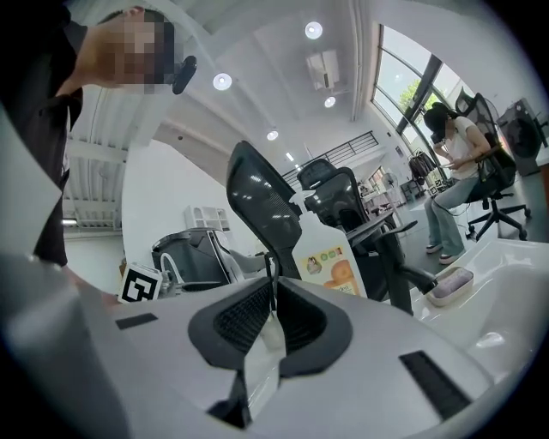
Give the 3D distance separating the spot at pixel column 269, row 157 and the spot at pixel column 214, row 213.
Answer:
Roughly 501 cm.
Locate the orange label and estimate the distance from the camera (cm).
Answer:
column 326, row 256, 19 cm
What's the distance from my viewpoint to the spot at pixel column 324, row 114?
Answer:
About 506 cm from the camera.
